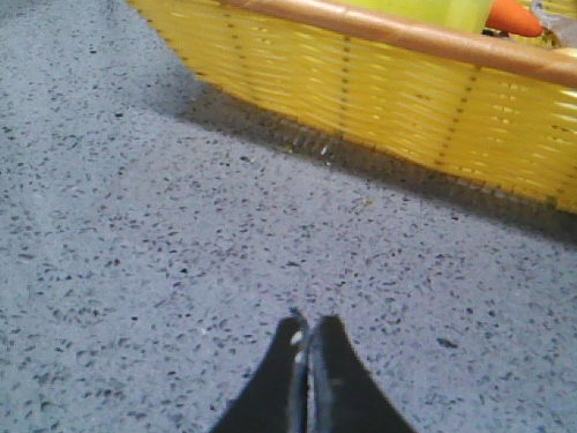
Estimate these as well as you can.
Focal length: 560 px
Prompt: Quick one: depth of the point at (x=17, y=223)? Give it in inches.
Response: 7 inches

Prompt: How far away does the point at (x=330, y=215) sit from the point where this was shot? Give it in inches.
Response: 8 inches

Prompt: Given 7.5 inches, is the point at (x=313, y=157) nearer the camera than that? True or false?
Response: false

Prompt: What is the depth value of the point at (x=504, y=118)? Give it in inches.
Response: 8 inches

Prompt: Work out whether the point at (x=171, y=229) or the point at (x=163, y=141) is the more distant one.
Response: the point at (x=163, y=141)

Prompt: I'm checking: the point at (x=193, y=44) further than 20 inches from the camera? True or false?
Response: false

